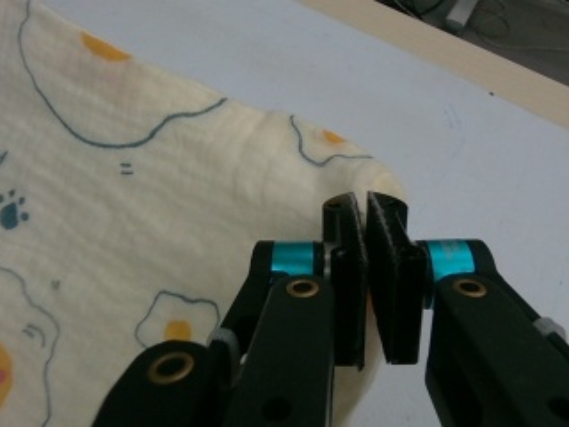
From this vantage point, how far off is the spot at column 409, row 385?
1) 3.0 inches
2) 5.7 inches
2
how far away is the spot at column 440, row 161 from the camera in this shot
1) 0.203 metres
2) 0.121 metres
1
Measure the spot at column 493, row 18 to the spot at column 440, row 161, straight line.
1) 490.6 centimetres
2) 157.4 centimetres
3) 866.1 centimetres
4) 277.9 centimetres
2
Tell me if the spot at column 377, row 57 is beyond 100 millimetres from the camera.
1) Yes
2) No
1
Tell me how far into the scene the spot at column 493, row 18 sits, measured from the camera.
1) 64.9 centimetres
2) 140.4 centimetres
2
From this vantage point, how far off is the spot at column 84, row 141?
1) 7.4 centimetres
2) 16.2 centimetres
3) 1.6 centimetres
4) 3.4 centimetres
2
